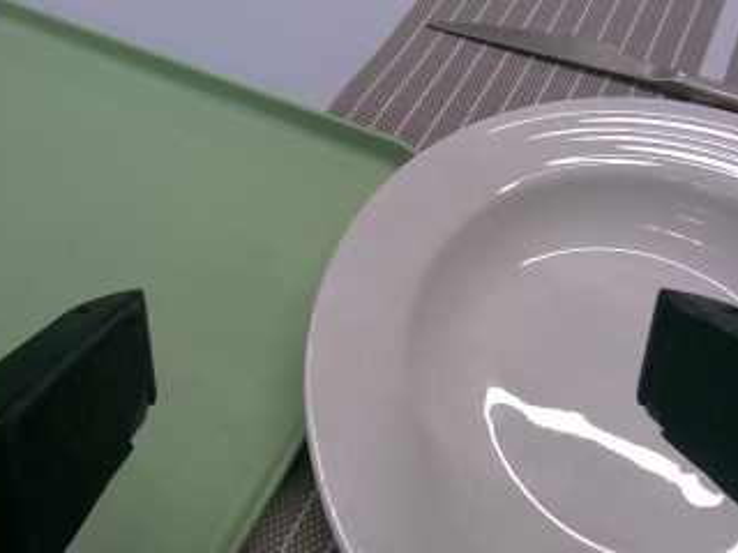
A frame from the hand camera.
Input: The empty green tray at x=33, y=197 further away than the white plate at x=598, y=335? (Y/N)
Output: Y.
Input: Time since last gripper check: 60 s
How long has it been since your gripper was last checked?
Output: It has been 60 seconds since my gripper was last checked.
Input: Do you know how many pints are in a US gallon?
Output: Eight pints.
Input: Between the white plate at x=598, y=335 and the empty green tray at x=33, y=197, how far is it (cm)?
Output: Roughly 25.5 centimeters.
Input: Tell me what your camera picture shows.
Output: It shows an empty pale plate on a striped mat beside a green tray, with a knife behind the plate and my open gripper fingers in front.
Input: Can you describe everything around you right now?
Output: A shiny, pale plate sits on a striped grey-brown placemat, with a metal knife lying beyond it. To the left is an empty green tray, and a pale surface shows behind it. The dark fingers of my gripper are open at both sides of the view.
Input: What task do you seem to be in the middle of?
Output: I seem to be setting or clearing a table, though nothing is in my gripper yet.
